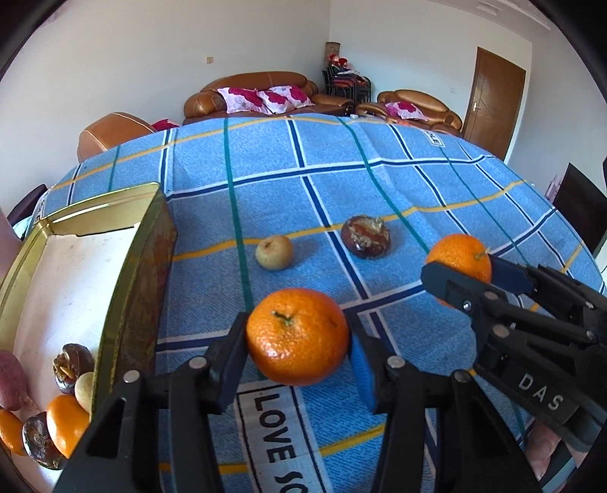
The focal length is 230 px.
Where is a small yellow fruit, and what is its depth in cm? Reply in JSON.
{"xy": [275, 250], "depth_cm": 15.8}
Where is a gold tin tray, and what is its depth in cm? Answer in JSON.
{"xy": [127, 344], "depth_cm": 9.0}
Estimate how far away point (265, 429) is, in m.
0.10
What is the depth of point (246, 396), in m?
0.11
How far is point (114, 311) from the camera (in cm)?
8.6
